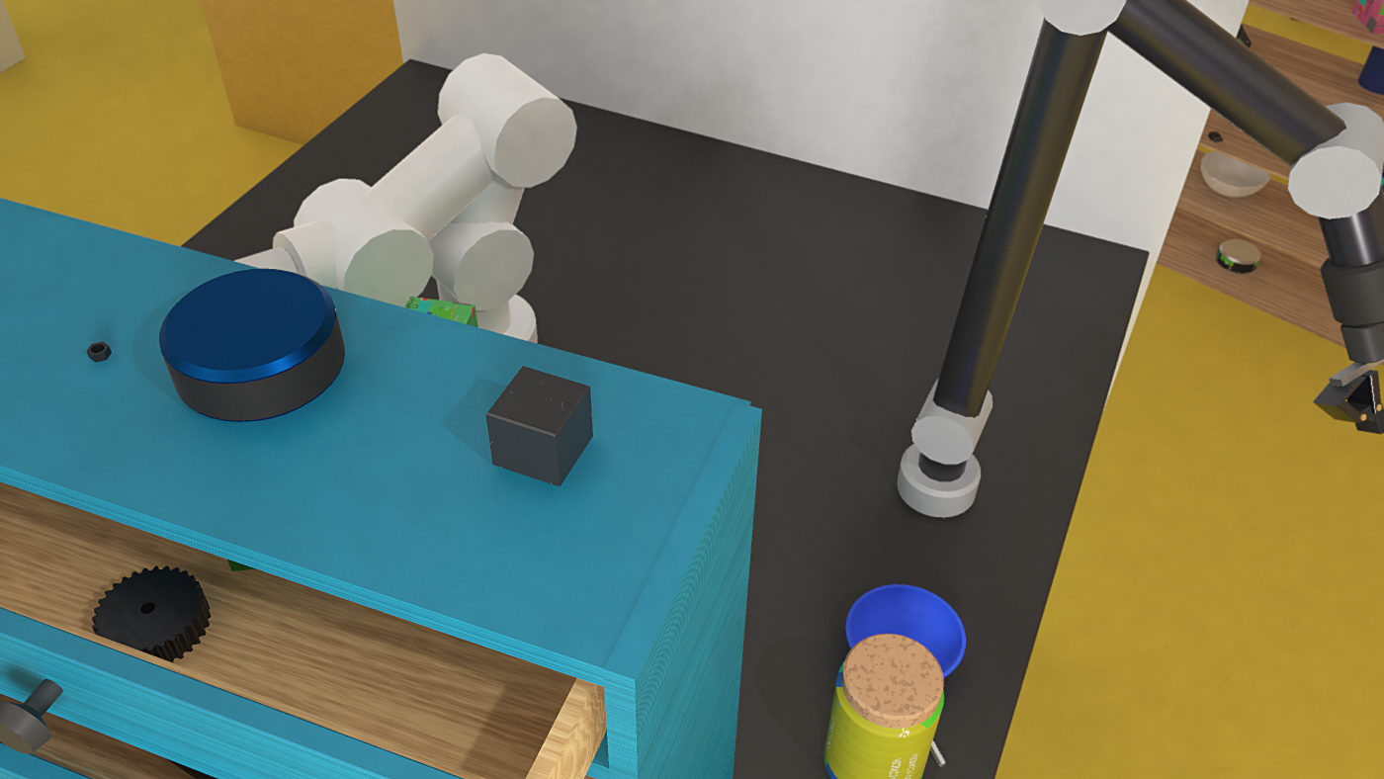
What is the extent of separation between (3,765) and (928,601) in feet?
2.279

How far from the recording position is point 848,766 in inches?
35.59

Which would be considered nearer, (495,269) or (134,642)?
(134,642)

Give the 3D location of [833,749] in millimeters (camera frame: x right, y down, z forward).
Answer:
(105, 266, 914)

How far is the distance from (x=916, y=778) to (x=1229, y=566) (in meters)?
1.383

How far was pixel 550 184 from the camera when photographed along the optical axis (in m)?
1.497

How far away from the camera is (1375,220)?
32.75 inches

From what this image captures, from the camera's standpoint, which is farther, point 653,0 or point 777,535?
point 653,0

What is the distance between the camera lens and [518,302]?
1.284 metres

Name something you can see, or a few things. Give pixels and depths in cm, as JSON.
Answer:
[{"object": "can", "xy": [252, 344], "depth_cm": 60.0}, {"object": "cube", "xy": [540, 425], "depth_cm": 56.3}]

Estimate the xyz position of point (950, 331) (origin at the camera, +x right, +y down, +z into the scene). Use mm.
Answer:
(275, -62, 1316)

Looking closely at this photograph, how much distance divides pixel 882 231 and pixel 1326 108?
650 mm

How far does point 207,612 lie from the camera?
620 millimetres

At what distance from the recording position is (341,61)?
271.1 centimetres

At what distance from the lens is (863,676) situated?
34.14 inches

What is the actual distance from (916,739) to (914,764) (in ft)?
0.127

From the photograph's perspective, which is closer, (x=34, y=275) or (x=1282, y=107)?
(x=34, y=275)

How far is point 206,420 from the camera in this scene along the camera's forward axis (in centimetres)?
61.1
